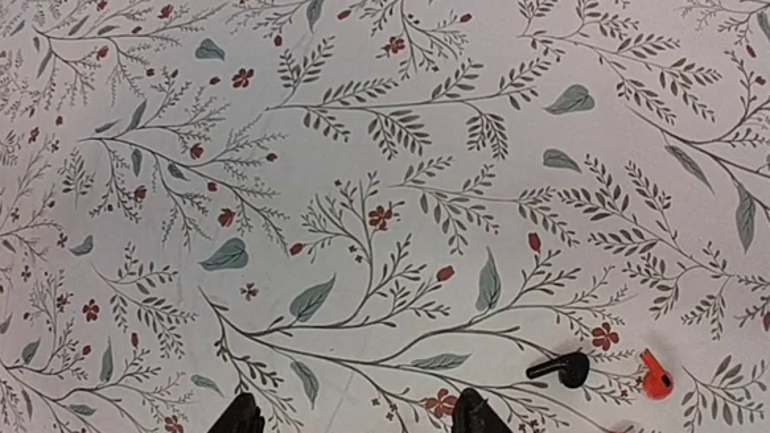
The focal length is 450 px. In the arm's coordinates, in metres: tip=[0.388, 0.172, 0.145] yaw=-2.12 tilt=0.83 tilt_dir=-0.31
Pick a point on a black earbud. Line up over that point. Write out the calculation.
Black earbud: at (572, 367)
Where the gripper would land: (420, 371)
Gap right in the image ≈ 0.077 m
Gap up in the image ≈ -0.005 m
Image right, in the arm's axes = (cos(yaw), sin(yaw)) = (cos(-2.12), sin(-2.12)) = (-0.522, -0.853)
Image up, in the arm's axes = (-sin(yaw), cos(yaw)) = (0.853, -0.522)
Move = gap right × image right + gap up × image up = 0.077 × (-0.522, -0.853) + (-0.005) × (0.853, -0.522) = (-0.044, -0.063) m
Target = tip + move = (0.388, 0.172) + (-0.044, -0.063) = (0.344, 0.109) m
Length of the move = √((-0.044)² + (-0.063)²) = 0.077 m
Lined up already (within 0.02 m)? 0.077 ≥ 0.02, so no
